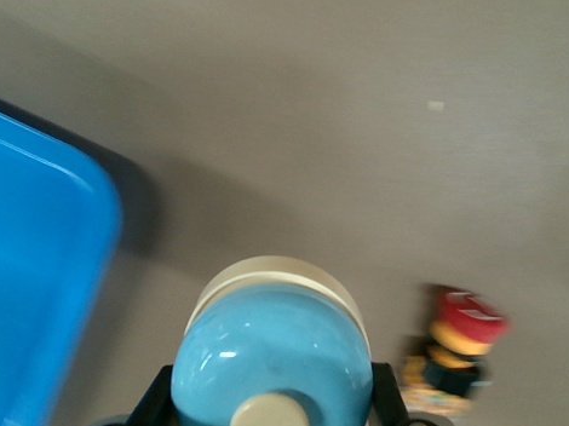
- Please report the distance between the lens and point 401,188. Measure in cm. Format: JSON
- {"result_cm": 26.7}
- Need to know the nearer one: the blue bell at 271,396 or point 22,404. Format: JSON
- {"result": "blue bell at 271,396"}
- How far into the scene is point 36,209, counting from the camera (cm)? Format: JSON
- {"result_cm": 28.3}
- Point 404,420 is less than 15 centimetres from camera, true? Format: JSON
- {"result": true}
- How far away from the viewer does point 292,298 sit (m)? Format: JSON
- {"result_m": 0.130}
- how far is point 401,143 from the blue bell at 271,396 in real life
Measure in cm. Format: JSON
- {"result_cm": 18.2}
